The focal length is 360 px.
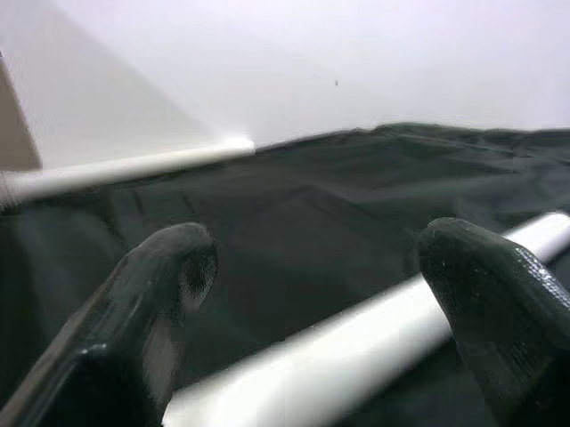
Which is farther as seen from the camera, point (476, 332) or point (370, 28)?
point (370, 28)

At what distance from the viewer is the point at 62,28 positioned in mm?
504

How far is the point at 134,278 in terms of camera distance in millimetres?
65

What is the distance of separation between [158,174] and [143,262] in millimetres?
559

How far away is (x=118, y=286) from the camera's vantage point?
0.206 ft

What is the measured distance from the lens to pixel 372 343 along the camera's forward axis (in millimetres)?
178

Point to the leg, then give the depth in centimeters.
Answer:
[357, 351], 17.2 centimeters

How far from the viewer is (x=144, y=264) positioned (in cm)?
6.9

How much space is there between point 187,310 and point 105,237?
325 millimetres

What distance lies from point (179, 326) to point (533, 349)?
0.215 feet

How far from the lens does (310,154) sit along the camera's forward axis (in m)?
0.697

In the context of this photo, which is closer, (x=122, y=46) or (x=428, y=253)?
(x=428, y=253)

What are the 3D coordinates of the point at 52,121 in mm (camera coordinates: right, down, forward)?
(-350, -137, 536)

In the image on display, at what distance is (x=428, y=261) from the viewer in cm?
9.5

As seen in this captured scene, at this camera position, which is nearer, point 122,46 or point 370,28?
point 122,46

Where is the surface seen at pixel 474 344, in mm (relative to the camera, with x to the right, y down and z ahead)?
(40, 29, 78)

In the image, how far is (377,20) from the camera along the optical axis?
2.465ft
